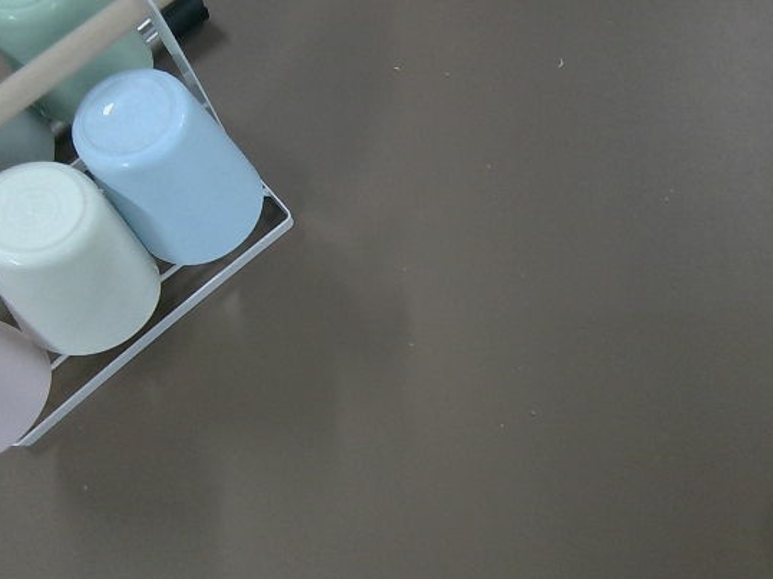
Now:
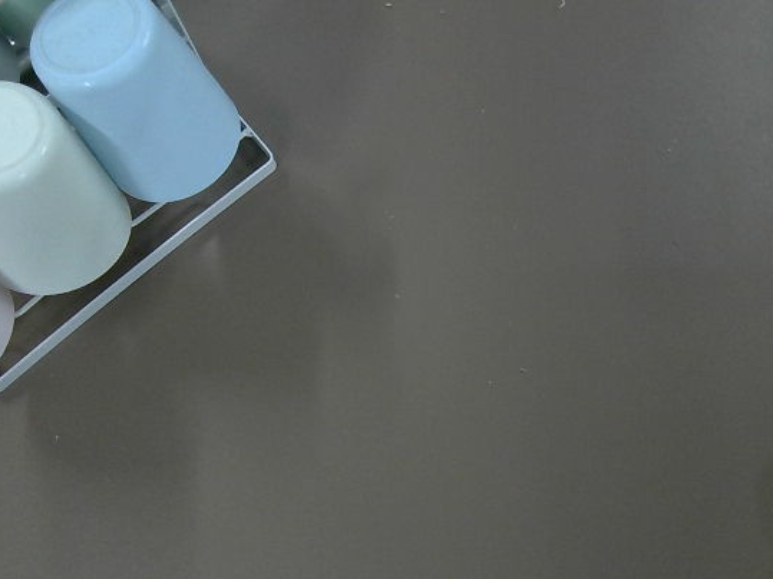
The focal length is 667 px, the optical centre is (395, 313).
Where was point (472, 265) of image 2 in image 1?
[482, 313]
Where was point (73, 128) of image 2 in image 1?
[112, 203]
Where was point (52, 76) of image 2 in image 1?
[93, 157]
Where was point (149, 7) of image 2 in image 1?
[183, 92]
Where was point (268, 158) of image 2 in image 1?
[286, 215]
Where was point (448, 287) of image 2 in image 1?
[459, 334]
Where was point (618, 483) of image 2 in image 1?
[629, 522]
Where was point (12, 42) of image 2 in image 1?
[45, 115]
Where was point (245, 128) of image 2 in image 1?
[265, 189]
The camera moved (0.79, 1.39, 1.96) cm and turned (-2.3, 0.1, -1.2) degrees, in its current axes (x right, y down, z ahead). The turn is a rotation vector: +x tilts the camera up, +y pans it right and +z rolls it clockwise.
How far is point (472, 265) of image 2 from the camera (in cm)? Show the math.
Same point in image 1: (482, 313)
Lens distortion: small
Corrected for the turn = (482, 313) rotated by (2.3, -0.1, 1.2) degrees = (481, 288)
Shift in y = 288 - 265 = 23 px
Pixels from centre = 288 - 313 = -25 px
Depth = (focal length * move down - pixels from centre * move ahead) / shift = (667 * 1.39 - (-25) * 1.96) / 23 = (927.13 - (-49)) / 23 = 976.13 / 23 = 42.4 cm
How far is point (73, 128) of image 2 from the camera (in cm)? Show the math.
Same point in image 1: (112, 203)
Lens distortion: small
Corrected for the turn = (112, 203) rotated by (2.3, -0.1, 1.2) degrees = (111, 169)
Shift in y = 169 - 128 = 41 px
Pixels from centre = 169 - 313 = -144 px
Depth = (focal length * move down - pixels from centre * move ahead) / shift = (667 * 1.39 - (-144) * 1.96) / 41 = (927.13 - (-282.24)) / 41 = 1209.37 / 41 = 29.5 cm
